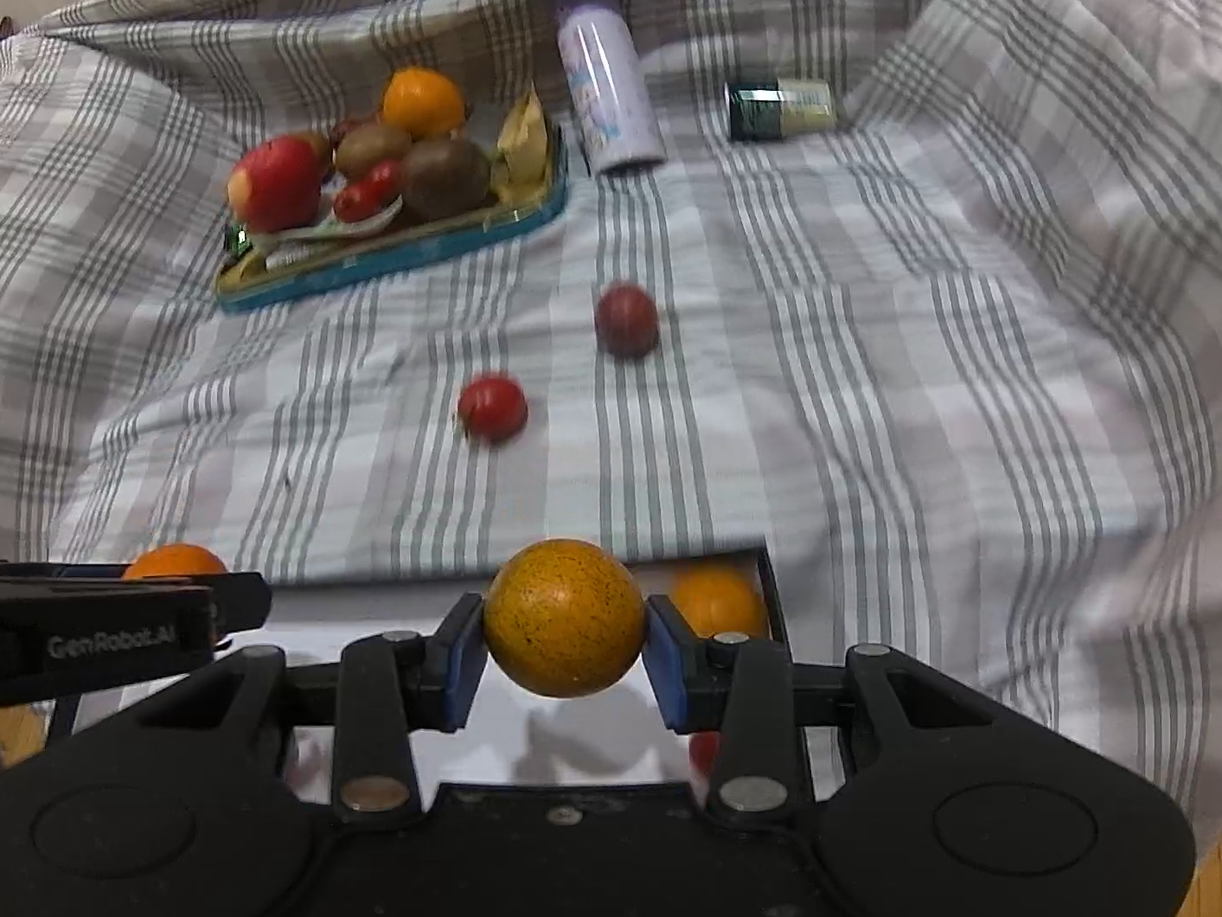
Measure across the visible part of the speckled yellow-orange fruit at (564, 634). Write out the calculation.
Physical size: about 3.3 cm
Edge pixels: (564, 539), (564, 696)
Apparent size = 696 - 539 = 157 px
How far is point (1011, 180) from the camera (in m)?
0.325
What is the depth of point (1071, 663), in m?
0.238
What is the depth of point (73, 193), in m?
0.415
